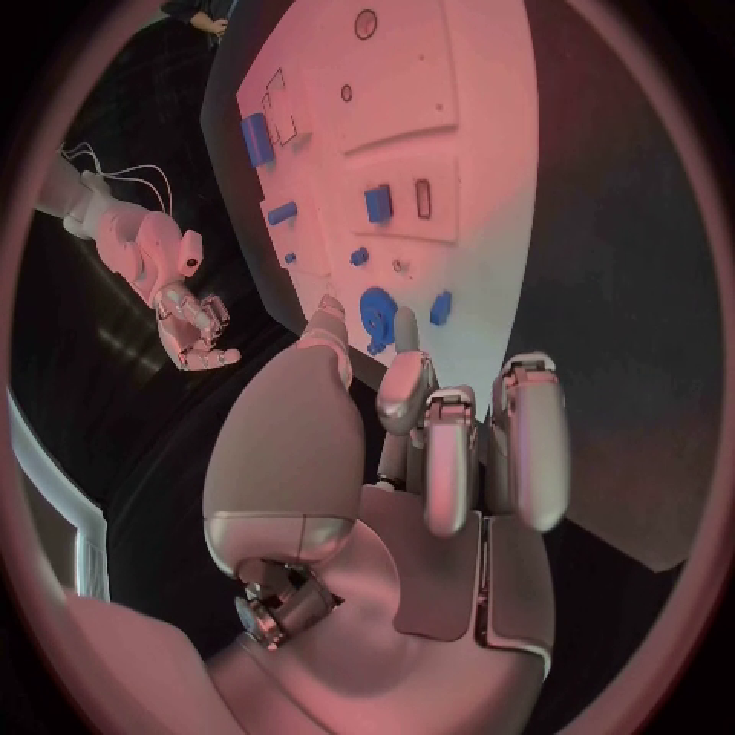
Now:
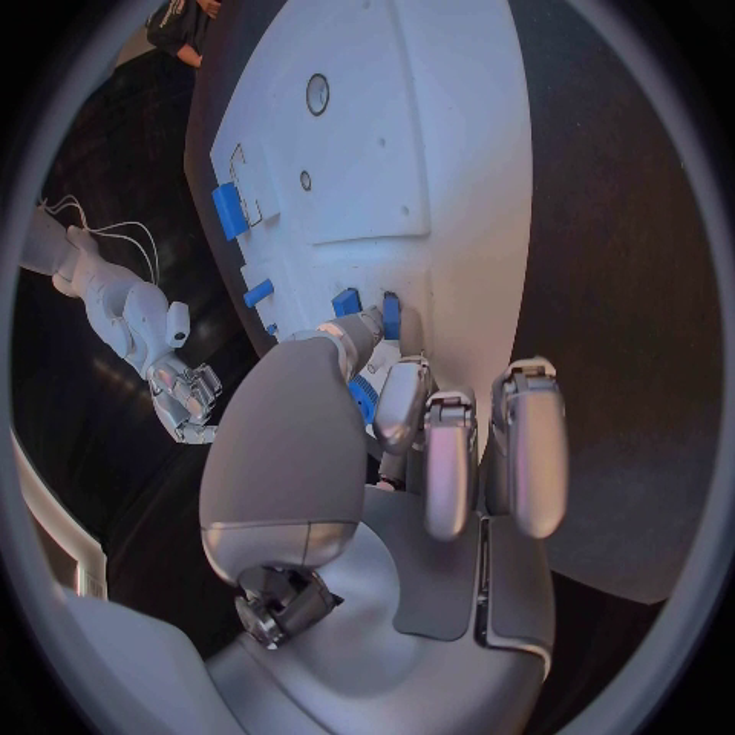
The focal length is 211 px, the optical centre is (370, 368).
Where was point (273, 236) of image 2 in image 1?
[301, 158]
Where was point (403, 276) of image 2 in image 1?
[434, 164]
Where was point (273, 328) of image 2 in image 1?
[290, 258]
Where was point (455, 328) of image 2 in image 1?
[480, 211]
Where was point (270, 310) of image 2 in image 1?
[290, 234]
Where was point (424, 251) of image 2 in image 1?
[453, 143]
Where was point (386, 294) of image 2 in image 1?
[417, 183]
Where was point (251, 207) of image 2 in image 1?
[285, 125]
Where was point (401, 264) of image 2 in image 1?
[433, 154]
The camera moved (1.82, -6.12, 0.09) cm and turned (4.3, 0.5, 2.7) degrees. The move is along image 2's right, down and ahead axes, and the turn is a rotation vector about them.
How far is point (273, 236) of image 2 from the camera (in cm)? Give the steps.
Match in image 1: (301, 158)
Lens distortion: too large to triangulate
Depth ≈ 20.5 cm
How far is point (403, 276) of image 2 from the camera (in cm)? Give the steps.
Match in image 1: (434, 164)
Lens distortion: too large to triangulate
Depth ≈ 12.3 cm
